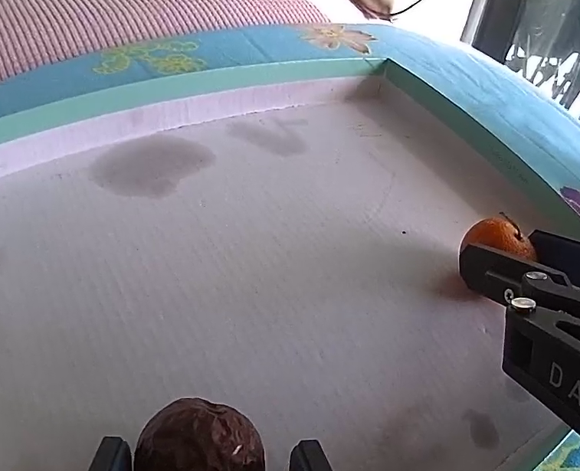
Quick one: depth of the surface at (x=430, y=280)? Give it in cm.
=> 20.1
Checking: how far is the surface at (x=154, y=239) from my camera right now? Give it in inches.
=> 7.4
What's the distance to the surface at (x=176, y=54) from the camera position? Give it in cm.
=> 32.6
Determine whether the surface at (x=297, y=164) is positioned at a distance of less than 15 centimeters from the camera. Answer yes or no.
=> No.
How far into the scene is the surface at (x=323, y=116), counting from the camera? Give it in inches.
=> 11.2
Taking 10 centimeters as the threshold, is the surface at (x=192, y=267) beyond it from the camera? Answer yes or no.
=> Yes.
